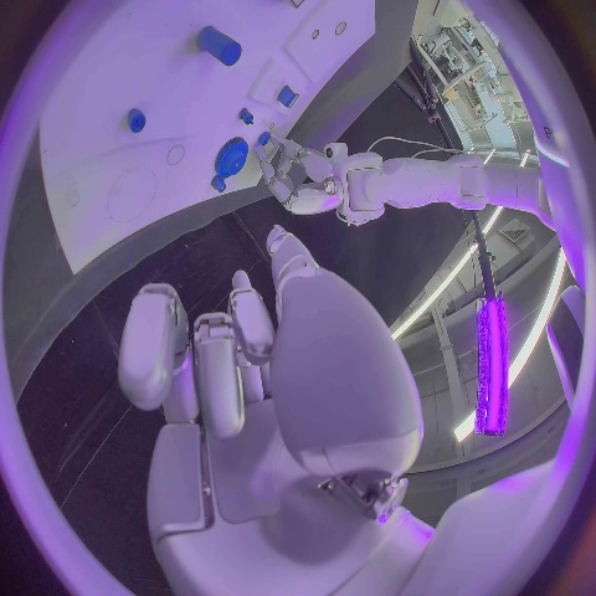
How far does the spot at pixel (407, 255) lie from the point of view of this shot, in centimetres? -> 101.9 centimetres.
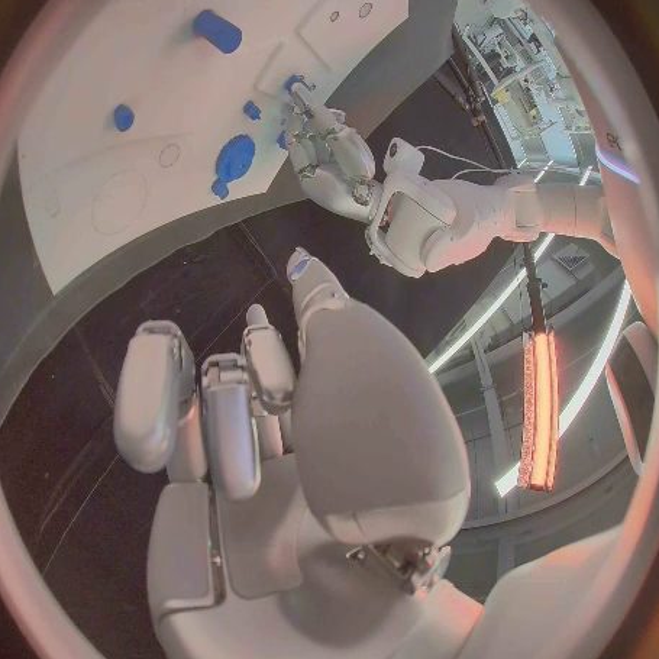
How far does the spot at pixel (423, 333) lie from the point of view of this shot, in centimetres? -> 121.7 centimetres.
